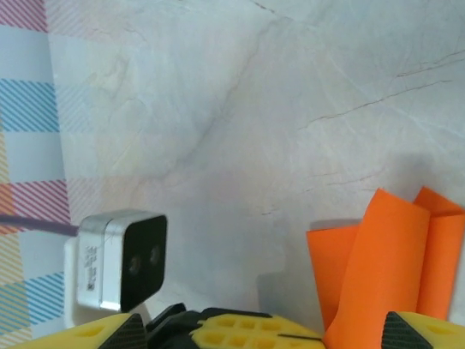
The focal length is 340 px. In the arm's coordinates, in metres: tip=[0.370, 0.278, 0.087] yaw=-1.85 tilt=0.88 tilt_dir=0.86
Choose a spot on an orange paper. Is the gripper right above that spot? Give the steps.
Orange paper: at (394, 261)
Spot straight below the gripper: (370, 279)
Error right in the image ≈ 0.008 m
Error up in the image ≈ 0.009 m
Image right, in the arm's axes = (cos(yaw), sin(yaw)) = (cos(-1.85), sin(-1.85)) = (-0.276, -0.961)
Image up, in the arm's axes = (-sin(yaw), cos(yaw)) = (0.961, -0.276)
Move = error right * image right + error up * image up = 0.008 * (-0.276, -0.961) + 0.009 * (0.961, -0.276) = (0.006, -0.010) m
New position = tip + move = (0.370, 0.278) + (0.006, -0.010) = (0.376, 0.268) m
Length of the move = sqrt(0.006^2 + (-0.010)^2) = 0.012 m
Lined up (within 0.02 m)? 0.012 < 0.02, so yes
